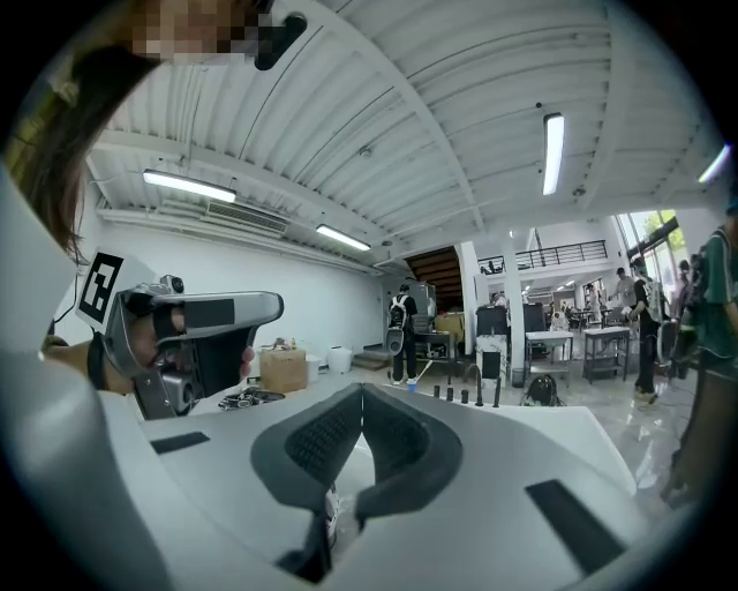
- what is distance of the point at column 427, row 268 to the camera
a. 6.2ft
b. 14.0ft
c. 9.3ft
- b. 14.0ft
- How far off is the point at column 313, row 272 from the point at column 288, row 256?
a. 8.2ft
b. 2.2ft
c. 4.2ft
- b. 2.2ft
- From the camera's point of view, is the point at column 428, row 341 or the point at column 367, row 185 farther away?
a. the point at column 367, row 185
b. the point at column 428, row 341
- b. the point at column 428, row 341
